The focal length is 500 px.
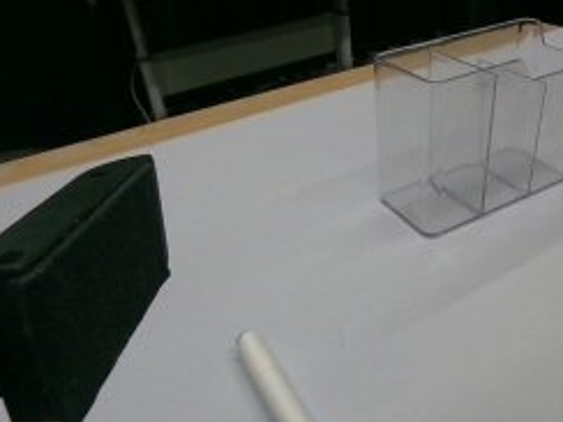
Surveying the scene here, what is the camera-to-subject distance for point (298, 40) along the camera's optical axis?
1963 millimetres

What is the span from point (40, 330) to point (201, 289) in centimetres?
23.5

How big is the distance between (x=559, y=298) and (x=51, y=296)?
9.95 inches

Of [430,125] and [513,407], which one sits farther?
[430,125]

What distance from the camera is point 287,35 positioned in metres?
1.930

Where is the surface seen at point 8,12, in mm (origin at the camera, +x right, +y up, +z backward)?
(-902, 663, -1775)

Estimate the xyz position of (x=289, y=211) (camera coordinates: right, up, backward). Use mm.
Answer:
(7, 0, -353)

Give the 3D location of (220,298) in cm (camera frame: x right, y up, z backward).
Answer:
(-3.3, -4.9, -29.0)

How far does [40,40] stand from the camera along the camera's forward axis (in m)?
1.829

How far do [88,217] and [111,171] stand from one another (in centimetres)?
1.6

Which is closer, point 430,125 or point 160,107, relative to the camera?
point 430,125

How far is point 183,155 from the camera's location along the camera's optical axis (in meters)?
0.447

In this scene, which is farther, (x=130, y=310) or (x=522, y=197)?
(x=522, y=197)

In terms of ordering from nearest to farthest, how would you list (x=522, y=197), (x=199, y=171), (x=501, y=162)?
(x=501, y=162) < (x=522, y=197) < (x=199, y=171)

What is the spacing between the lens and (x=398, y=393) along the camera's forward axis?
0.722 feet

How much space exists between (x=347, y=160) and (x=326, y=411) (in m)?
0.226

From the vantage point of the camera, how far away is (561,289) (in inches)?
9.91

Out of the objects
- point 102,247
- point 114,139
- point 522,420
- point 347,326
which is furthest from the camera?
point 114,139

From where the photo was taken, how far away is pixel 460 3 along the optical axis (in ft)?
8.366

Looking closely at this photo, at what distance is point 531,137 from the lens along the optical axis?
0.296m

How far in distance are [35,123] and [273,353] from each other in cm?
200.7

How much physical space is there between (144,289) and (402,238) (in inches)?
9.45

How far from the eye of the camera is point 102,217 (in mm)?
79
